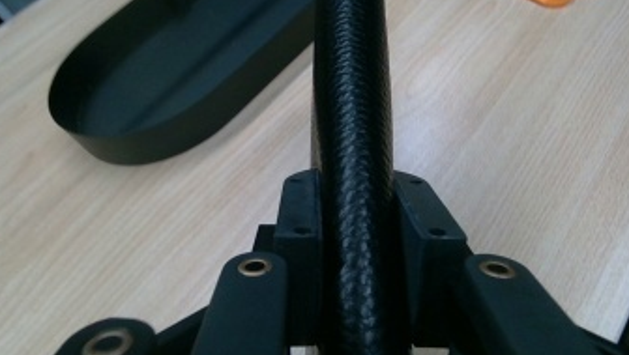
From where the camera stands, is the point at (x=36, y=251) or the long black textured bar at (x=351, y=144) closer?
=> The long black textured bar at (x=351, y=144)
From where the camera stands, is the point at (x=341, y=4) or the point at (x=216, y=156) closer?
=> The point at (x=341, y=4)
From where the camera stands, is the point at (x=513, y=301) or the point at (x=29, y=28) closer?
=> The point at (x=513, y=301)
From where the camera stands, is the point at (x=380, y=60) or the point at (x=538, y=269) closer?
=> The point at (x=380, y=60)
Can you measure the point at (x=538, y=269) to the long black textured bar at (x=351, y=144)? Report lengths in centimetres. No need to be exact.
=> 13 centimetres
